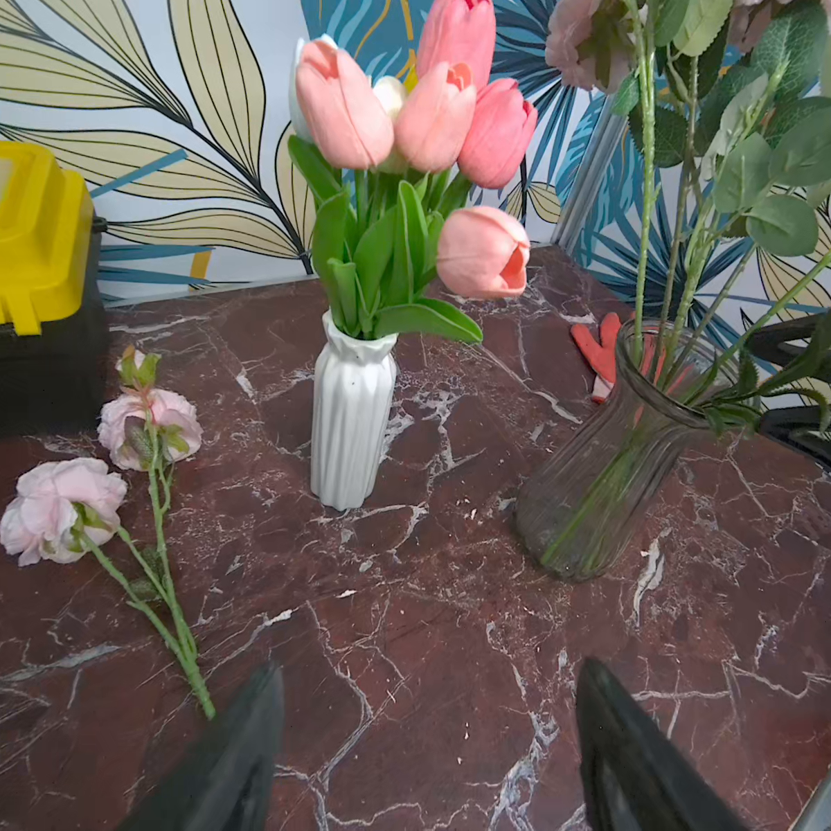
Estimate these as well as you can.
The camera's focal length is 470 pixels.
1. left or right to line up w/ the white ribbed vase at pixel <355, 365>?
Left
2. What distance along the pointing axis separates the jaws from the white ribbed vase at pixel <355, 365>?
Approx. 9.4 inches
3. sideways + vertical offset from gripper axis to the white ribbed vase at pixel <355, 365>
Left: 1.9 inches, down: 1.1 inches
